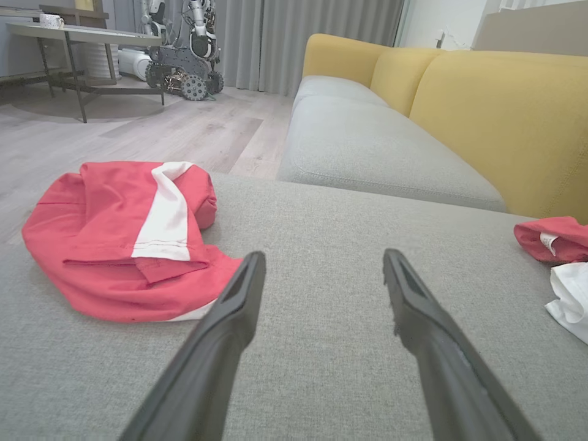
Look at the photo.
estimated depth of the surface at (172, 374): 0.06 meters
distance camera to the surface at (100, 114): 1.95 meters
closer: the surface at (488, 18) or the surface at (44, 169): The surface at (44, 169)
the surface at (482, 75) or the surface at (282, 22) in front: The surface at (482, 75)
